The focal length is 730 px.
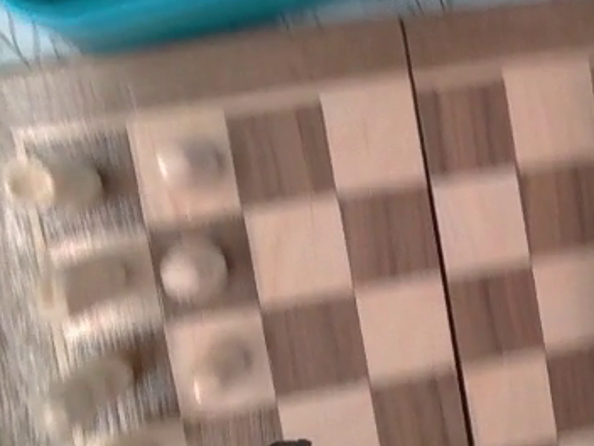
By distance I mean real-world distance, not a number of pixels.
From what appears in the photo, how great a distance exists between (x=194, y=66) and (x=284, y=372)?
0.099m

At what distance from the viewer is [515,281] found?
0.228 m

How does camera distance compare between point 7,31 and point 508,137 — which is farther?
point 7,31

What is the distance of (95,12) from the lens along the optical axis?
0.206 metres

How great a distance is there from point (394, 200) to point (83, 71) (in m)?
0.101

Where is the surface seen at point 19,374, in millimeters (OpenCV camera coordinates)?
(-82, 46, 244)

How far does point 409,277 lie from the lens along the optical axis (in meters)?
0.231

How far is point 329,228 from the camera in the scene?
23.3 centimetres

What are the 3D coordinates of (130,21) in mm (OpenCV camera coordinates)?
(-45, -57, 218)

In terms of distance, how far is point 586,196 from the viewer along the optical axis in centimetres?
22.5

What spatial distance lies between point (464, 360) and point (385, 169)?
2.64 inches

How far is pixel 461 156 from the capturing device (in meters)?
0.228

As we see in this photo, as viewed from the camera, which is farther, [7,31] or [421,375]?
[7,31]

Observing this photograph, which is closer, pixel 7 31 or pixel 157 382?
pixel 157 382

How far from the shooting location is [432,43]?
0.744 ft

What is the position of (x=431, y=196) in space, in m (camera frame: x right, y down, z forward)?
(0.043, -0.008, 0.230)

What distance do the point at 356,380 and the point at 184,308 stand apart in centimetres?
5.8

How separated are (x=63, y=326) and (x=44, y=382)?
0.058 feet

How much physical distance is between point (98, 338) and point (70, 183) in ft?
0.169

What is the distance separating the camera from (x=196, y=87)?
234 millimetres

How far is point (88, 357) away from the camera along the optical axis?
241mm
